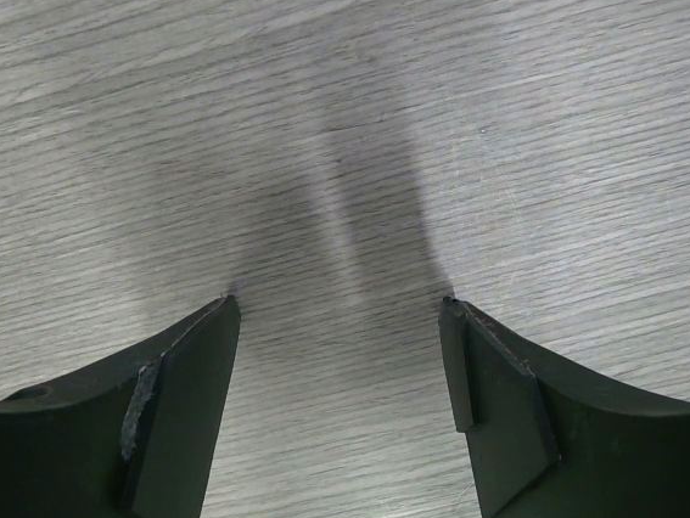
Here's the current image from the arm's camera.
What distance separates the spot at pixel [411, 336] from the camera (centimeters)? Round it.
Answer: About 16 centimeters from the camera.
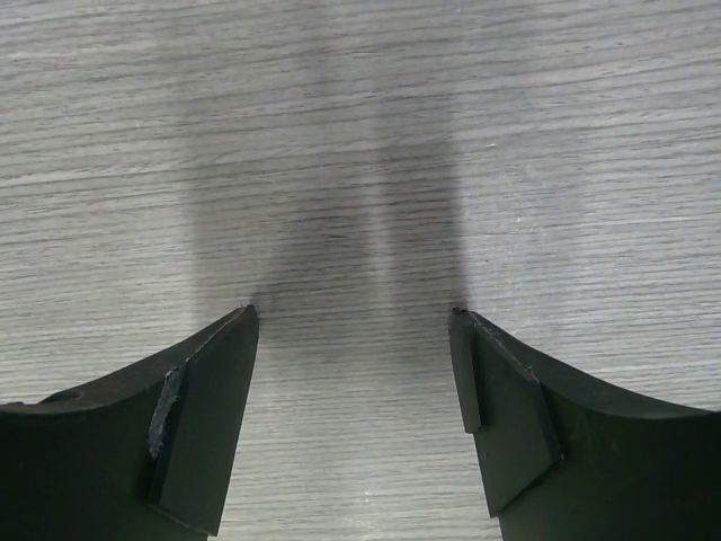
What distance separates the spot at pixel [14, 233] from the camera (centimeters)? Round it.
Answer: About 15 centimeters from the camera.
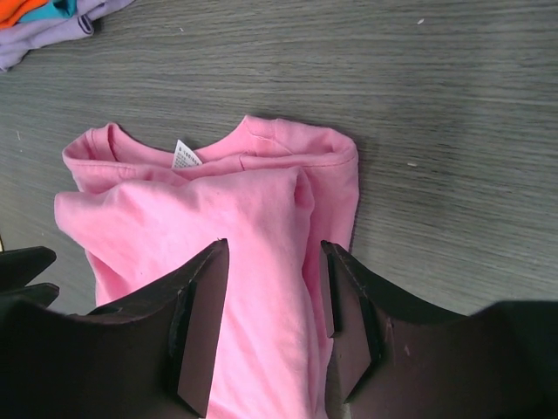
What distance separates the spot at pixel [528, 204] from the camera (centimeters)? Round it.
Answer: About 14 centimeters from the camera.
